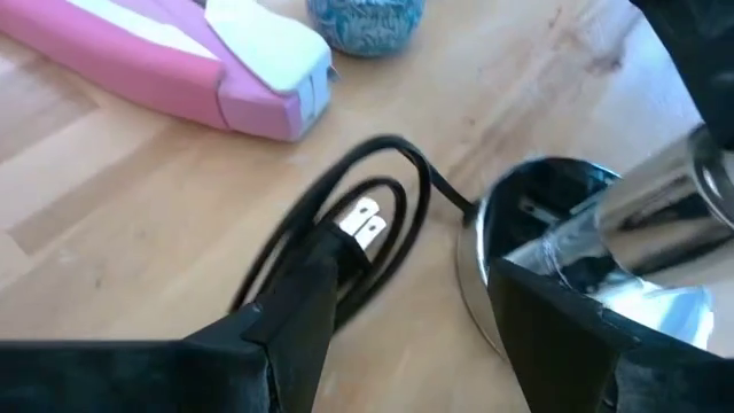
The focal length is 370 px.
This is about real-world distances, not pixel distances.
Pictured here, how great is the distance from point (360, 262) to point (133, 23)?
0.133 m

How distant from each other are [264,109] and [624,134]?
0.192m

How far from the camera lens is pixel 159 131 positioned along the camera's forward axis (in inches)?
6.48

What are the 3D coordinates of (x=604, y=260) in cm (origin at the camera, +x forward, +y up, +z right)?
(12.3, -1.7, 7.8)

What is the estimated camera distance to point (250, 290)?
0.141 metres

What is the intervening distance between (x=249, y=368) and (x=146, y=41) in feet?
0.485

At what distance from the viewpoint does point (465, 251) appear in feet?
0.522

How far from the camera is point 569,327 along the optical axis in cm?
6.7

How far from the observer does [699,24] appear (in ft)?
0.307

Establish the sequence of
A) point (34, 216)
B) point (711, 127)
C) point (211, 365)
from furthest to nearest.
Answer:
point (34, 216)
point (711, 127)
point (211, 365)

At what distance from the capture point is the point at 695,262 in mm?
100

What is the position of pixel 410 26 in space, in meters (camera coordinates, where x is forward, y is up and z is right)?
(0.185, 0.092, 0.020)

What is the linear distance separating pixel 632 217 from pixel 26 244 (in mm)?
203

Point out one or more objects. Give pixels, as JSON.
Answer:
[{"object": "two-pronged plug", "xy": [361, 220]}]

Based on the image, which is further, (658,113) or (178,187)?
(658,113)

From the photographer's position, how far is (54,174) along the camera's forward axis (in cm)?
14.8

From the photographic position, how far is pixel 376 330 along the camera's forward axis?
5.57 inches

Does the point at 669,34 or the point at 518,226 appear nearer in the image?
the point at 669,34
